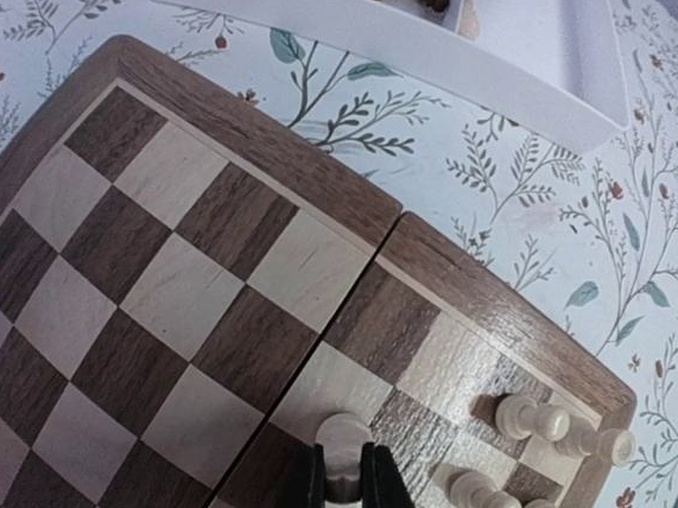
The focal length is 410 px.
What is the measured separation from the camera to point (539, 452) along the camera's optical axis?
12.9 cm

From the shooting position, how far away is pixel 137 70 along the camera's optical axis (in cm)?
13.5

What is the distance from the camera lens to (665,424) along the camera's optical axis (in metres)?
0.171

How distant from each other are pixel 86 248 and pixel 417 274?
11.3cm

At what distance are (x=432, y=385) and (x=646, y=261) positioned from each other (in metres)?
0.167

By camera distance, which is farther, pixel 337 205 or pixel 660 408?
pixel 660 408

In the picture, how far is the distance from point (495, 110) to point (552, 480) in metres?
0.174

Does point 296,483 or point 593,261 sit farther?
point 593,261

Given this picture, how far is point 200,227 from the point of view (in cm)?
12.6

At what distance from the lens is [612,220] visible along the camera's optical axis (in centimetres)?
19.2

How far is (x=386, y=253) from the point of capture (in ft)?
0.442

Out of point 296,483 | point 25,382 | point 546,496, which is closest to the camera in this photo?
point 296,483

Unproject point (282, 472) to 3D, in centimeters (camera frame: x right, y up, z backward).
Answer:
(-1.8, -6.8, -11.3)

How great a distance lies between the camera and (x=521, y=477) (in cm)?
12.6

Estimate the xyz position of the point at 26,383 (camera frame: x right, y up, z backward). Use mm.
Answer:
(-105, -43, -103)

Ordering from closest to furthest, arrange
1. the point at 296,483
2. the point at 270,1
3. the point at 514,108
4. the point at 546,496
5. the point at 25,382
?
the point at 296,483 < the point at 25,382 < the point at 546,496 < the point at 270,1 < the point at 514,108

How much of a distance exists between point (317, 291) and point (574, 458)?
125 mm

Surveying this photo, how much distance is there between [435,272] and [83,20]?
0.216m

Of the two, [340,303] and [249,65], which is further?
[249,65]

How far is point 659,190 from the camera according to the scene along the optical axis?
0.208m

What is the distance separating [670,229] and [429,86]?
0.605ft

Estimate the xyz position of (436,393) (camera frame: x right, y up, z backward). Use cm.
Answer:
(3.2, -4.7, -12.7)

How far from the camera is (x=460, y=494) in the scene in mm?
116
